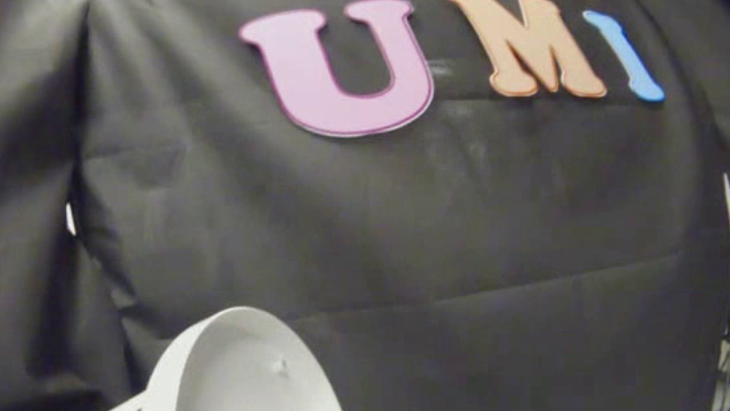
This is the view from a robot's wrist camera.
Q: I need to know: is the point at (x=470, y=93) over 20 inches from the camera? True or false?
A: True.
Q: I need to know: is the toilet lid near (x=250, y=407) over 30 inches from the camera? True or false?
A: False.
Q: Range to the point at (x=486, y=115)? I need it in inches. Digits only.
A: 29.2
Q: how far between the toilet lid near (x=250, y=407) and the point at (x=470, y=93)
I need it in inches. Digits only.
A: 26.1
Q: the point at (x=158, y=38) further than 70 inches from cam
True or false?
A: False.
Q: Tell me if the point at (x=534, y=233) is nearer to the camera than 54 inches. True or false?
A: True.
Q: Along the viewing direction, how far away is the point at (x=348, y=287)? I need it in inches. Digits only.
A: 25.7
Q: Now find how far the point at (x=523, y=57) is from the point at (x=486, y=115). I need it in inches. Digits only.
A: 7.2
